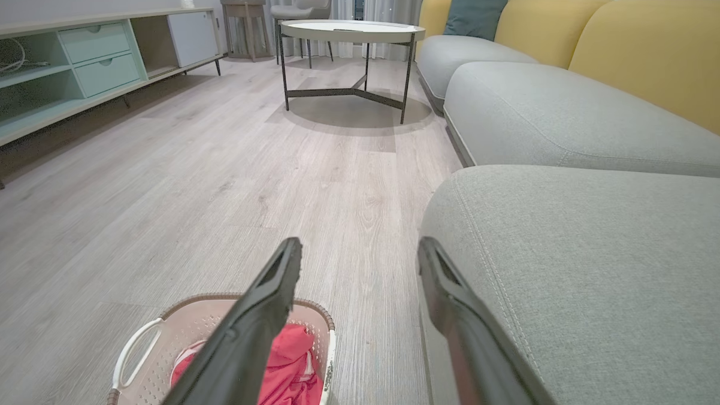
Camera distance of point (301, 396)?
A. 48 cm
B. 92 cm
-> A
Q: distance between point (147, 349) and point (499, 36)?
A. 80 cm
B. 124 cm
C. 192 cm
D. 299 cm
-> D
From the camera's viewpoint, is point (499, 36) closer in than point (56, 371)?
A. Yes
B. No
-> B
